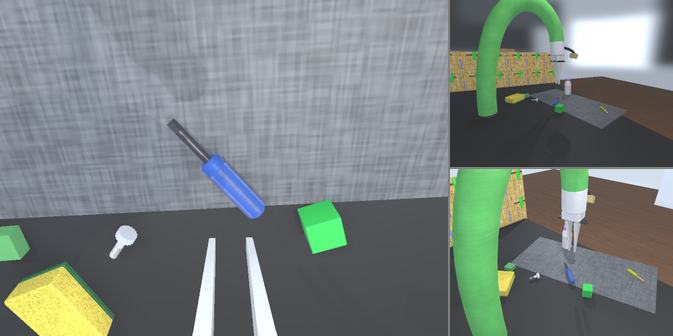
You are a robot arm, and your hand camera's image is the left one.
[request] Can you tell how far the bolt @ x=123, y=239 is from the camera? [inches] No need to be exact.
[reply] 11 inches or so.
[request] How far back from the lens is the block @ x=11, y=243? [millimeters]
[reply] About 282 millimeters.
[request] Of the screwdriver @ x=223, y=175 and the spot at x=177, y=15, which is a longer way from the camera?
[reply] I'd go with the screwdriver @ x=223, y=175.
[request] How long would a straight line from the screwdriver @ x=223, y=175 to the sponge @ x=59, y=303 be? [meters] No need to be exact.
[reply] approx 0.21 meters
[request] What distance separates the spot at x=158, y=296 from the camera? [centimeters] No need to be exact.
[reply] 34 centimeters.
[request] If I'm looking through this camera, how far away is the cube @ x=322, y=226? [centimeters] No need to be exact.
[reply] Looks like 26 centimeters.
